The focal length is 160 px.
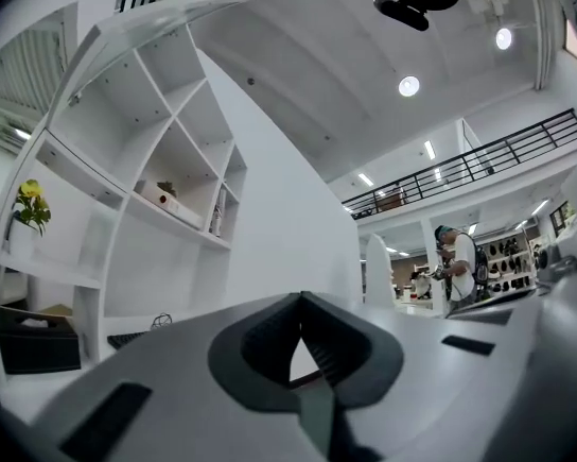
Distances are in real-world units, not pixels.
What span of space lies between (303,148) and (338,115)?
1832 mm

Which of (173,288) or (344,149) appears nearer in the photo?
(173,288)

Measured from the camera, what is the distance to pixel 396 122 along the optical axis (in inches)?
154.49

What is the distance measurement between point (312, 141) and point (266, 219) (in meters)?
5.283

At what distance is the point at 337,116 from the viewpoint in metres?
4.309

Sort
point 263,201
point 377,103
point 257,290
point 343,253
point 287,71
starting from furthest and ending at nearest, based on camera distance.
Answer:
point 377,103, point 287,71, point 343,253, point 263,201, point 257,290

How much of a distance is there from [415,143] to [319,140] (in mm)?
3558

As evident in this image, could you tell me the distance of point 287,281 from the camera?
1.344 metres

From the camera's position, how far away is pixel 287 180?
171.1 cm

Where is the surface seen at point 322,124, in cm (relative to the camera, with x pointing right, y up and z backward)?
(113.7, 357.5, -466.5)

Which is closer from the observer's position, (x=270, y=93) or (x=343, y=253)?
(x=343, y=253)

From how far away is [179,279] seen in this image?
0.903 meters

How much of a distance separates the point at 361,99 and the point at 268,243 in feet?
17.121

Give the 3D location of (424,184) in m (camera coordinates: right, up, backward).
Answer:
(3.754, 1.234, -3.456)

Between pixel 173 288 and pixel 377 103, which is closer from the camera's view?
pixel 173 288

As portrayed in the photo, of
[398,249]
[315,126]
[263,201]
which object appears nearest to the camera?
[263,201]

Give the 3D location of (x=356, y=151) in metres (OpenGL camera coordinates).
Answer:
(2.543, 2.958, -5.244)

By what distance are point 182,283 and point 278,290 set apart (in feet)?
2.269

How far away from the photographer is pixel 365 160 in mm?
5350

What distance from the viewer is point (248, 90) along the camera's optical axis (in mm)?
3591

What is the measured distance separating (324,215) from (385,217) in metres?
3.145

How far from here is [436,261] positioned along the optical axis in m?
2.671

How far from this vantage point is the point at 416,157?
473.6cm
